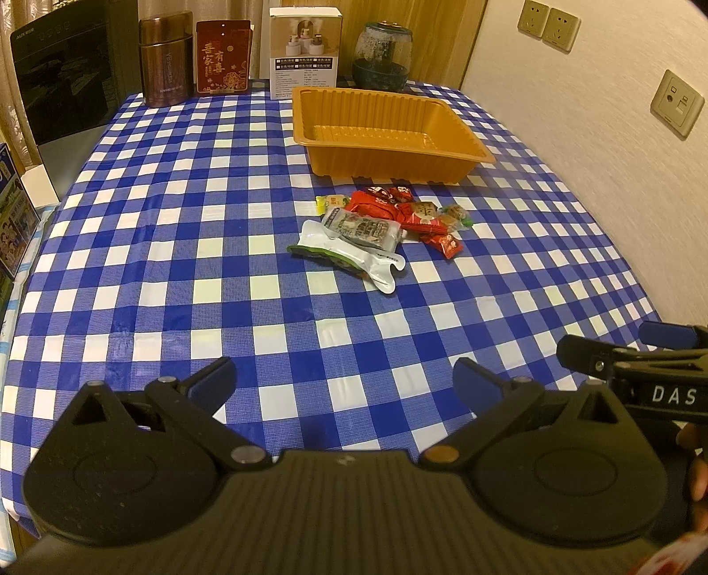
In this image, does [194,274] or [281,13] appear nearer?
[194,274]

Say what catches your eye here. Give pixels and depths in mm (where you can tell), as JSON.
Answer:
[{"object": "empty orange plastic tray", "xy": [456, 133], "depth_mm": 469}, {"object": "wall", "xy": [598, 155], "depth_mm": 440}, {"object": "black appliance", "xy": [62, 75]}, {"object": "red box", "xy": [224, 58], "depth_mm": 498}, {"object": "glass jar", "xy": [383, 53]}, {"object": "blue checked tablecloth", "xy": [177, 266], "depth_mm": 299}]

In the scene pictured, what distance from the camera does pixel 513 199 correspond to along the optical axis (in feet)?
1.50

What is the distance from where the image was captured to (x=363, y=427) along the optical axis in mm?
233

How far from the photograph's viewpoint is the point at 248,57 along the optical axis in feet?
1.68

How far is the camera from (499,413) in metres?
0.07

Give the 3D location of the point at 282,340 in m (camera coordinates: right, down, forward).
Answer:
(-0.052, 0.051, 0.270)

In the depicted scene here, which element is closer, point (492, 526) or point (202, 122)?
point (492, 526)

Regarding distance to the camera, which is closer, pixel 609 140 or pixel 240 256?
pixel 240 256

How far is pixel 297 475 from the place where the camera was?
2.12 inches

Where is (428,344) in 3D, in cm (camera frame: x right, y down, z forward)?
(7.4, 5.8, 28.5)

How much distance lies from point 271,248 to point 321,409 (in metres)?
0.17

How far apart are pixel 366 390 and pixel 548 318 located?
227 millimetres

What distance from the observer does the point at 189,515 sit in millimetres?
40

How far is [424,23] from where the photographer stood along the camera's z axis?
23.75 inches

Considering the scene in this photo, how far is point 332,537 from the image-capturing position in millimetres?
39

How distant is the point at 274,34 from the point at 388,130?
28.2 centimetres

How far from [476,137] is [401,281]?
0.28 m
